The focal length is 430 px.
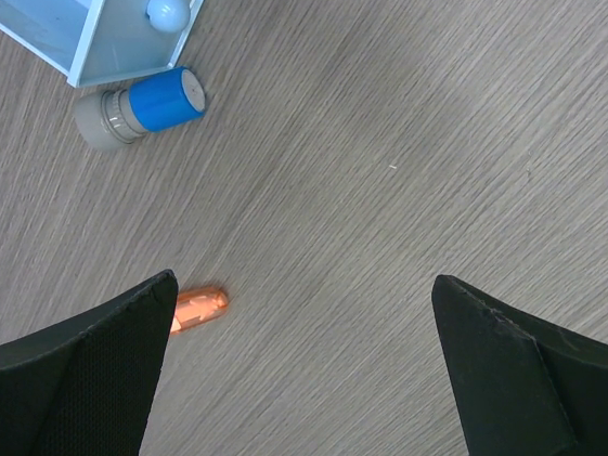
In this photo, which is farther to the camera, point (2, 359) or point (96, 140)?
point (96, 140)

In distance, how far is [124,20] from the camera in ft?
0.572

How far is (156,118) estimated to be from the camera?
0.224m

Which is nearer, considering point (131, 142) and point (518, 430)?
point (518, 430)

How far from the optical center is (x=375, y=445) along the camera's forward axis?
31.1cm

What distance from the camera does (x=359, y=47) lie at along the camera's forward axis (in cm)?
21.3

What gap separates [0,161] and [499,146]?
1.022 feet

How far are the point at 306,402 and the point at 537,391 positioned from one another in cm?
25.1

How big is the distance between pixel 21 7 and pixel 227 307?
0.196 metres

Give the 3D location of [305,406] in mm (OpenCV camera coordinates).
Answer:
(1, 131, 311)

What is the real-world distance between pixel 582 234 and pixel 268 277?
18.4 centimetres

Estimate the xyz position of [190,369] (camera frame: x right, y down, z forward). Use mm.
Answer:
(-85, 106, 321)

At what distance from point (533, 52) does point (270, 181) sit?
0.495ft

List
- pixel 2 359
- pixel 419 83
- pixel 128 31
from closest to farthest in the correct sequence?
pixel 2 359 < pixel 128 31 < pixel 419 83

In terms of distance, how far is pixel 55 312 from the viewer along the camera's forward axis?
329 mm

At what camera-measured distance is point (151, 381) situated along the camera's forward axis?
125 millimetres

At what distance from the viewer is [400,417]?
29.6cm

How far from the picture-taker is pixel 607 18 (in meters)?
0.186

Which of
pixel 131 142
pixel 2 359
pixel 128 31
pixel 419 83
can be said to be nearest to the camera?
pixel 2 359

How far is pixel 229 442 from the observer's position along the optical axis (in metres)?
0.342

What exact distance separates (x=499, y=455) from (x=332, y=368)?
0.202m

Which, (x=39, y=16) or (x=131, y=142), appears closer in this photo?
(x=39, y=16)

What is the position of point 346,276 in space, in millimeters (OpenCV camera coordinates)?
(26, 30, 263)
